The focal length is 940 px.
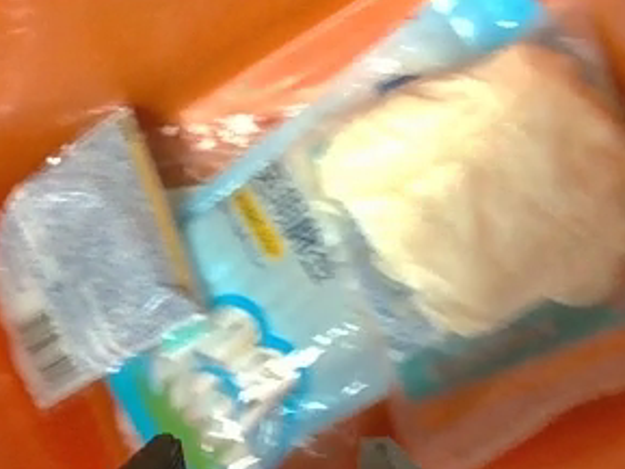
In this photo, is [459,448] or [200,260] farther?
[200,260]

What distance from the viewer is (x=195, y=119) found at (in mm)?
313

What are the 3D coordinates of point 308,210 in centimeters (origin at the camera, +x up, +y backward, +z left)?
(0.7, -28.8, 0.2)

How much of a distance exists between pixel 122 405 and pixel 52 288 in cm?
4.6

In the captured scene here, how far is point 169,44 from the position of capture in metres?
0.278

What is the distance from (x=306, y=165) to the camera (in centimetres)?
29.2

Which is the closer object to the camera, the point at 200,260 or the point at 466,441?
the point at 466,441

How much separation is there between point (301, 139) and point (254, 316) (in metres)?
0.057

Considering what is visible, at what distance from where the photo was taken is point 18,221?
0.971ft

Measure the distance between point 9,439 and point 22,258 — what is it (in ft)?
0.190

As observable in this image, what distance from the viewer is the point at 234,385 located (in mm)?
286

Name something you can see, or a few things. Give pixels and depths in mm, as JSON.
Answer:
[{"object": "silvery packet", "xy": [81, 256], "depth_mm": 291}, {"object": "blue-and-white packet", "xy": [258, 379], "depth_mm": 283}, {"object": "cotton packet", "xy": [504, 191], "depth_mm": 267}]

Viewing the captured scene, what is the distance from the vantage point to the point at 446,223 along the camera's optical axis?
27.2 cm

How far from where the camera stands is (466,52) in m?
0.285

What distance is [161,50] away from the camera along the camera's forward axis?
27.8 centimetres

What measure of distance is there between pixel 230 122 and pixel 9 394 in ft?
0.370

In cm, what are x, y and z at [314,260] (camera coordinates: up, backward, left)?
(-0.8, -28.5, 0.0)
